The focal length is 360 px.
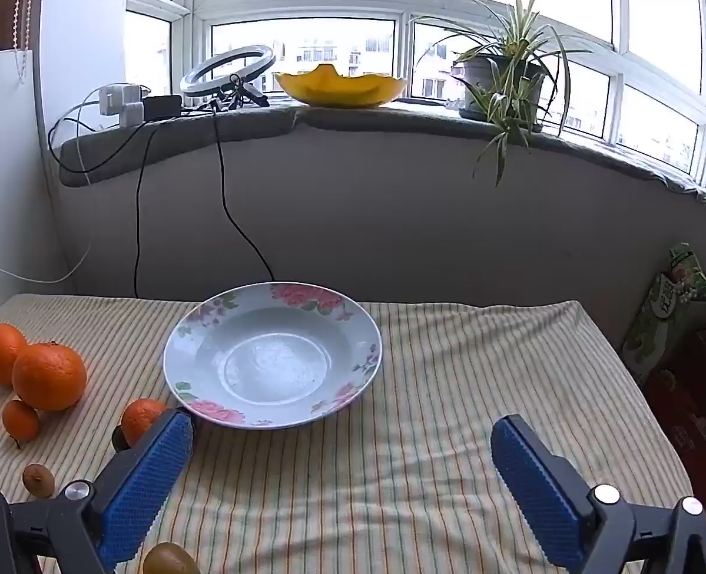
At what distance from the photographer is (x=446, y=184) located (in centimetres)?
49.3

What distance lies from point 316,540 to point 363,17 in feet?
4.275

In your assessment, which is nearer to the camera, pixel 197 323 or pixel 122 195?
pixel 197 323

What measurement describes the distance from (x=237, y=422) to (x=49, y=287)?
0.546 meters

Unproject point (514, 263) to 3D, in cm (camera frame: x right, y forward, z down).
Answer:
(26.7, 55.9, -4.3)

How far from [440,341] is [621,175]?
46.9cm

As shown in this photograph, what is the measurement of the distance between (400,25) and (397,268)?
93.9 cm

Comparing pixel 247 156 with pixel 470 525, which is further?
pixel 247 156

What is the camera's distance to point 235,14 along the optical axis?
901mm

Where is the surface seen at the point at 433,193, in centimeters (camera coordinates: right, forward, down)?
(11.6, 49.9, -13.5)

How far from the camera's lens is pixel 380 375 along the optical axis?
11.72 inches

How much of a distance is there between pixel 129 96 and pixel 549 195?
67.1 cm

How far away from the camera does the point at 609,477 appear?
7.63 inches

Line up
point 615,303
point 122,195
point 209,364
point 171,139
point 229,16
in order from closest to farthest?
1. point 209,364
2. point 171,139
3. point 122,195
4. point 615,303
5. point 229,16

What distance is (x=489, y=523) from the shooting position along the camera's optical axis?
0.177 metres

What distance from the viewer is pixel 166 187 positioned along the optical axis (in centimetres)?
47.5

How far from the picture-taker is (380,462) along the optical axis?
222 mm

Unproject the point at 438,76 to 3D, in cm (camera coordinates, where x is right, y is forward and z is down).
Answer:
(30.3, 108.7, -73.5)

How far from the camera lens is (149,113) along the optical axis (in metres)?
0.447

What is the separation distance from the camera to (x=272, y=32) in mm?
989

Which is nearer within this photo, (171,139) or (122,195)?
(171,139)

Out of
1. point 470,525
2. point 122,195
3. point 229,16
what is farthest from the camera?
point 229,16

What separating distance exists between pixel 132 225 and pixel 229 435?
430 mm
